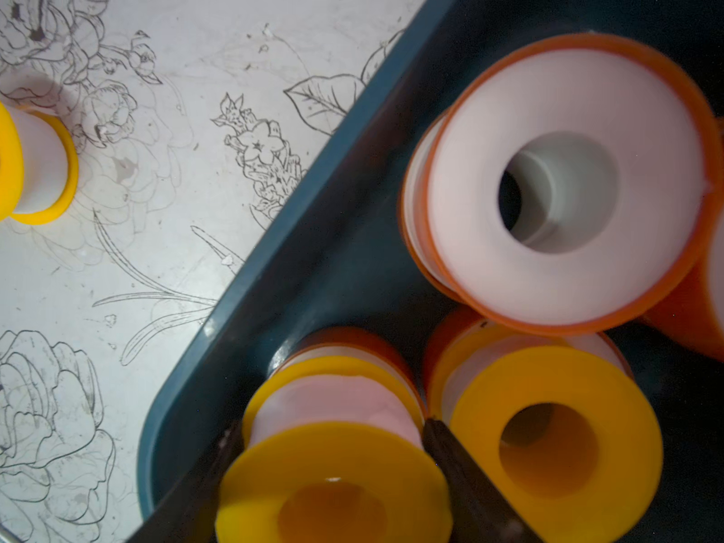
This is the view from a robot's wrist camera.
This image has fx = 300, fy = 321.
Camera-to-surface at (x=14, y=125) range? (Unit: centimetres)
Measured from the camera, the surface at (x=14, y=125) is 11.9cm away.

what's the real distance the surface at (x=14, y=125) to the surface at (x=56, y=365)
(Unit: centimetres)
The 3D distance between the surface at (x=14, y=125) and the surface at (x=56, y=365) comes to 12.0cm.

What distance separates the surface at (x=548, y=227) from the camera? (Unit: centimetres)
The surface at (x=548, y=227) appears at a camera distance of 10.7cm.

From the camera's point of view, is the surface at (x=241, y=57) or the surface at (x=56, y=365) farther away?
Between the surface at (x=56, y=365) and the surface at (x=241, y=57), the object deeper in the scene is the surface at (x=56, y=365).

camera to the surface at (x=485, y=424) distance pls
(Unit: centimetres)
The picture puts the surface at (x=485, y=424) at a depth of 9.7cm.

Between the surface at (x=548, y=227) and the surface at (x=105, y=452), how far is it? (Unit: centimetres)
In the real scene, the surface at (x=105, y=452) and the surface at (x=548, y=227) are separated by 24.5cm, point to point.

